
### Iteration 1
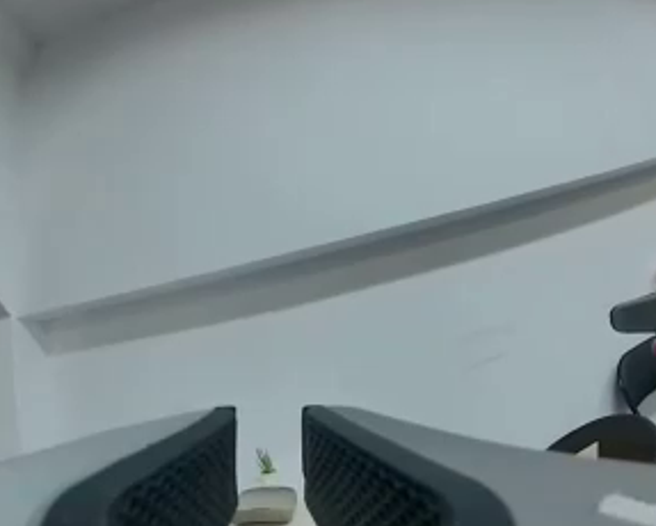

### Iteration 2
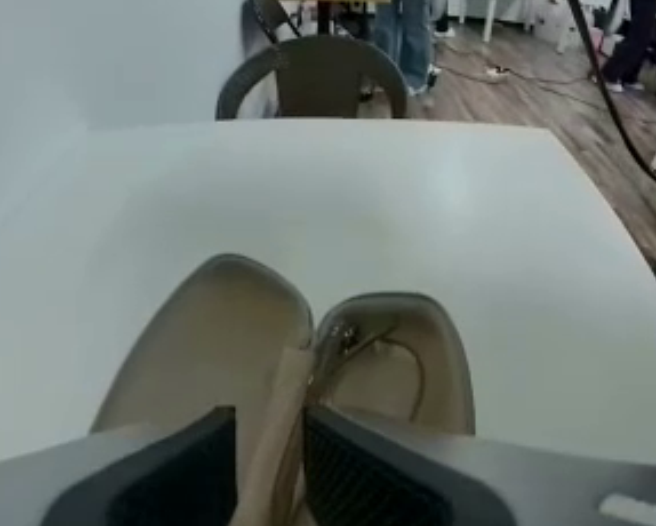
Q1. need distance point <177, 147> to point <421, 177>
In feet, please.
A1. 0.9 feet

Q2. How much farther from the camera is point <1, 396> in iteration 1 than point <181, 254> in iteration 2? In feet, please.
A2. 2.2 feet

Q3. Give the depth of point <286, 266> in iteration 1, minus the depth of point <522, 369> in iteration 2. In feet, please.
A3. 3.6 feet

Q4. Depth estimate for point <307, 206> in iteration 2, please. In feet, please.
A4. 0.9 feet

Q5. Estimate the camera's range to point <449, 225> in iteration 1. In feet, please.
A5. 4.5 feet

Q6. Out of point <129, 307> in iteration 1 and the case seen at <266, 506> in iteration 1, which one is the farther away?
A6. Point <129, 307> in iteration 1

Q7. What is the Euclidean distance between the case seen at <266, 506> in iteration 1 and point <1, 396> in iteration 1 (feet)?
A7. 3.6 feet

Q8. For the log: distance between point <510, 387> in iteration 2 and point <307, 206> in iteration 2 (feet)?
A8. 0.6 feet

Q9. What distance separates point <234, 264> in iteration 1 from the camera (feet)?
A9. 3.7 feet

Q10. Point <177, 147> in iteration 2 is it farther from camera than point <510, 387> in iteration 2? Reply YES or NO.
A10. YES

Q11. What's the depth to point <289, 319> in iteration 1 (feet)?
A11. 4.1 feet

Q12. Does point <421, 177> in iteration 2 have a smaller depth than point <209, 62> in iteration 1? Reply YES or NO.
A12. YES

